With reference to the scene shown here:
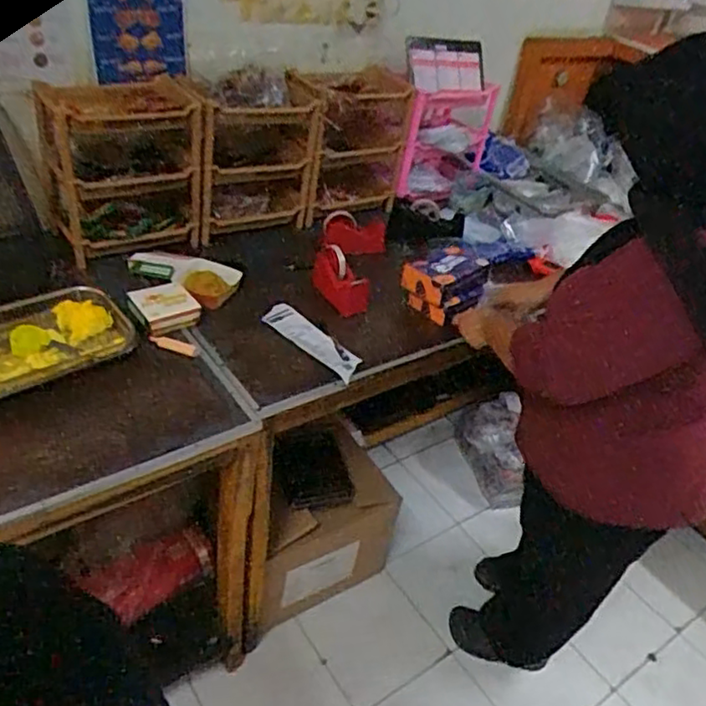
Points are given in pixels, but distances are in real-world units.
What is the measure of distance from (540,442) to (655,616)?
2.817 ft

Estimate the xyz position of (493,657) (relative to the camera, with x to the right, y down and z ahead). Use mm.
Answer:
(373, 805, 1742)

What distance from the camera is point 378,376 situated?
1.306m

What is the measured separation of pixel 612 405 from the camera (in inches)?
50.42

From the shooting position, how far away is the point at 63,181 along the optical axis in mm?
1333

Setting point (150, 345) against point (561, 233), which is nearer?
point (150, 345)

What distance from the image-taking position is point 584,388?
1.304 meters

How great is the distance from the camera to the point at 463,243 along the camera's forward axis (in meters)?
1.753

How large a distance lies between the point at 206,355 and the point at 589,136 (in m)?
1.685

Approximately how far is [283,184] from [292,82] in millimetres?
243

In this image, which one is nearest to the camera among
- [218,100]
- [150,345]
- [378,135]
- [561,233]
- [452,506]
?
[150,345]

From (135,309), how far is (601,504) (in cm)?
105.9

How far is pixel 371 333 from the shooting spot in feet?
4.864

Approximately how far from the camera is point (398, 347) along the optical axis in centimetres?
148.2

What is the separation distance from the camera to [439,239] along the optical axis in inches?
69.03

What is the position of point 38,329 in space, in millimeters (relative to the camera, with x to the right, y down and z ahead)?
(-566, -41, 1185)

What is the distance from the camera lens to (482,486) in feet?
7.059

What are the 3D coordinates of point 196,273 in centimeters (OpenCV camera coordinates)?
(-32.6, -16.4, 136.7)

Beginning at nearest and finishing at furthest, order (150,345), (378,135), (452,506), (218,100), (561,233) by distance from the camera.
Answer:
(150,345) → (218,100) → (378,135) → (561,233) → (452,506)

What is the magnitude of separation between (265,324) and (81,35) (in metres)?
0.604

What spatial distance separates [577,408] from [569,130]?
128.5 centimetres

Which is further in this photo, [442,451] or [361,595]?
[442,451]
